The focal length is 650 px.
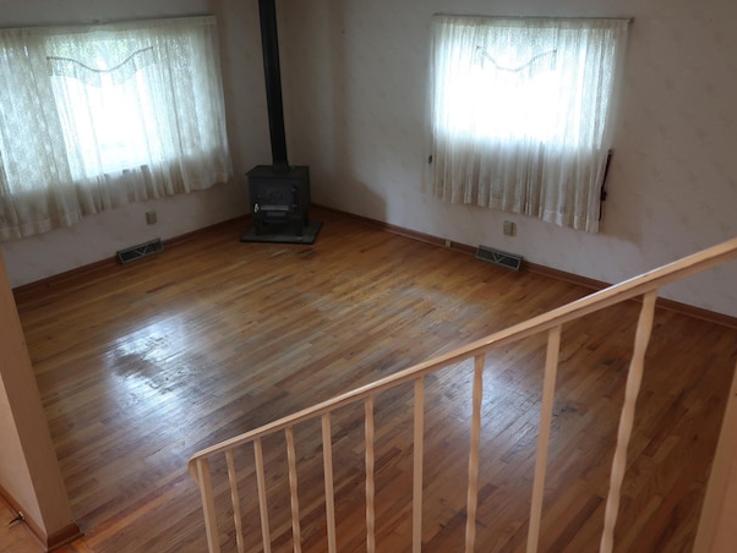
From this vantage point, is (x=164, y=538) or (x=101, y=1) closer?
(x=164, y=538)

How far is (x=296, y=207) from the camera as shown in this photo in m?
6.05

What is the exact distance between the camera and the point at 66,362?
4.23 metres

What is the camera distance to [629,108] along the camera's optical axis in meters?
4.46

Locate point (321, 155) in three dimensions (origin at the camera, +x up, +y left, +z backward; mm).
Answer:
(1245, 487, -6687)

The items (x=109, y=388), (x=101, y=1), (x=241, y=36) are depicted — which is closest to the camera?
(x=109, y=388)

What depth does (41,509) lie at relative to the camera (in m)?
2.78

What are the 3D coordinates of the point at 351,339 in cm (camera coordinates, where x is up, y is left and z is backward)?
(-43, 11, -443)

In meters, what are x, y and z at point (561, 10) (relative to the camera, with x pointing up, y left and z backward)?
(1.88, -1.36, -4.57)

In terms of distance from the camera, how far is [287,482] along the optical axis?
3.16m

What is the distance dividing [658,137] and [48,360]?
434 centimetres

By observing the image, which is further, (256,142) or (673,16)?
(256,142)

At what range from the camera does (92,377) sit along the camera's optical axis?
4.06 m

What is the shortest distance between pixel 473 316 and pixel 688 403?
5.15ft

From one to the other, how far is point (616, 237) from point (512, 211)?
865 mm

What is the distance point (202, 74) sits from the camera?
5785 millimetres

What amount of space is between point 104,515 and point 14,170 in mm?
3006

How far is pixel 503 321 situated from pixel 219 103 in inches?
131

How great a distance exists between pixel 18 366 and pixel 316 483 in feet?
4.72

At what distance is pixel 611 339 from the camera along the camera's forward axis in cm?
430

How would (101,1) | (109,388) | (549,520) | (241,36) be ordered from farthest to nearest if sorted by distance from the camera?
(241,36) → (101,1) → (109,388) → (549,520)

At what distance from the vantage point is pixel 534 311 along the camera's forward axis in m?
4.73

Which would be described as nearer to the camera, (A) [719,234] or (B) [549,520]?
(B) [549,520]
